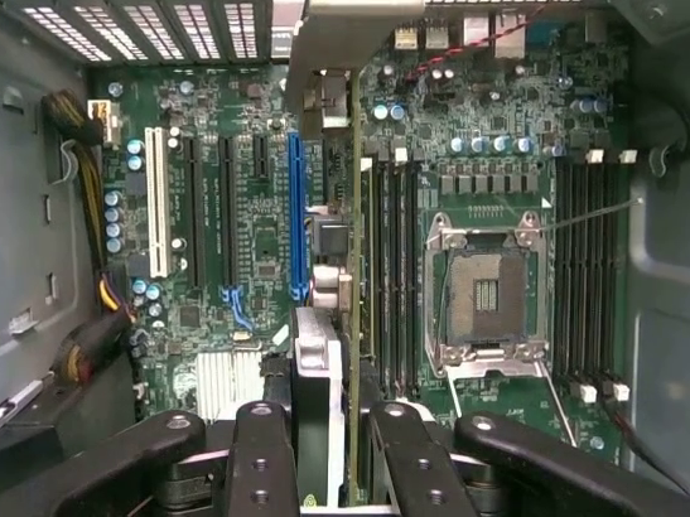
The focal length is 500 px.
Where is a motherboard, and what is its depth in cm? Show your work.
Position in the image: (486, 150)
Edges: (110, 256), (624, 240)
Size in pixels = sqrt((624 - 110)^2 + (256 - 240)^2) = 514 px
True size: about 31.8 cm
Depth = focal length * true size / size in pixels = 500 * 31.8 / 514 = 30.9 cm
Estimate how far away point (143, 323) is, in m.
0.302
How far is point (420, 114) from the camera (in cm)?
30.0
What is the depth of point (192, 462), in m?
0.095
